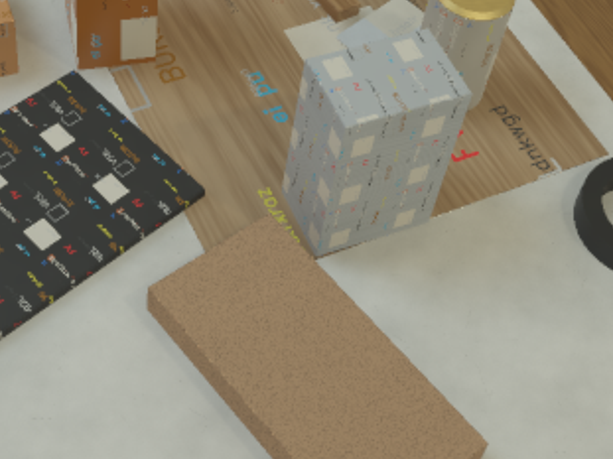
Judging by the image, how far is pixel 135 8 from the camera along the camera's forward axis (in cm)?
100.0

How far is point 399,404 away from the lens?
868 millimetres

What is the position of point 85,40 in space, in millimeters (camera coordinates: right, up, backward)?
(-181, 155, -1015)

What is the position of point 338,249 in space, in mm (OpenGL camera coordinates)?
(24, -15, -970)

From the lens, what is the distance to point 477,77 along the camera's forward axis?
3.376ft

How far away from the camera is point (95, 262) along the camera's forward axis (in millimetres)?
926

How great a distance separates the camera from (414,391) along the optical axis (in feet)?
2.872

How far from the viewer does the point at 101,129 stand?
999mm

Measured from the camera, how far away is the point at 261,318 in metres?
0.893

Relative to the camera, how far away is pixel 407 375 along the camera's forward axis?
34.71 inches

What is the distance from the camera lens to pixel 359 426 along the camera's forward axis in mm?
855
